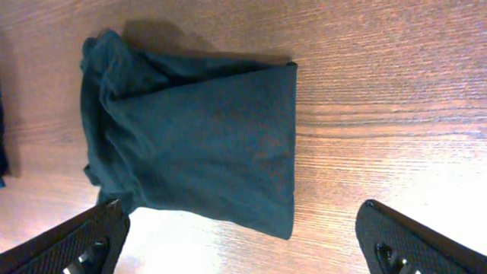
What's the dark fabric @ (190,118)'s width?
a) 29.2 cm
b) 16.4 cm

b)

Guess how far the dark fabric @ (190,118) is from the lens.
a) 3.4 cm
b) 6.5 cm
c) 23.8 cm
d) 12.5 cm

c)

